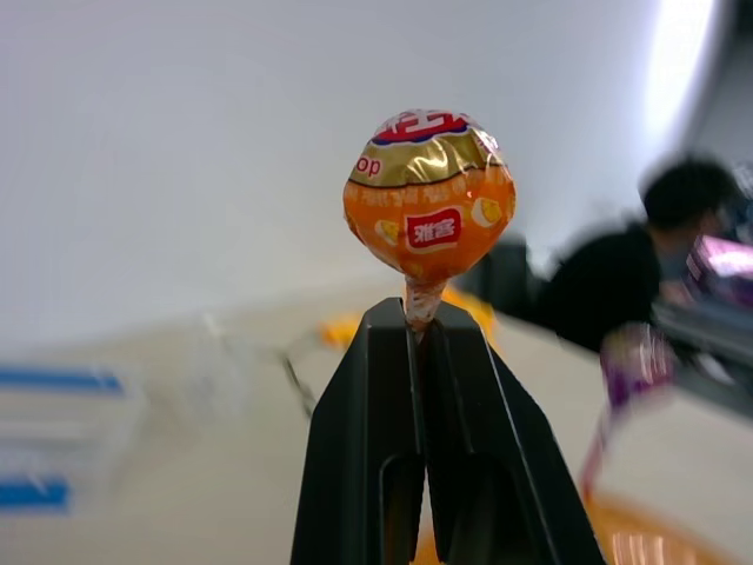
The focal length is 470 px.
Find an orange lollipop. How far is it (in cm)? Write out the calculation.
Position in the image: (430, 188)
Opposite edges: (378, 257), (482, 129)
Span in the image = √((482 − 378)² + (257 − 129)²) = 165 px
Physical span ≈ 2.9 cm
Distance from the camera = focal length × physical span / span in the image = 470 × 2.9 / 165 = 8.3 cm
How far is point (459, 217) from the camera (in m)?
0.077
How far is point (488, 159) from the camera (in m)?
0.080
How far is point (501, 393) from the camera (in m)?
0.068
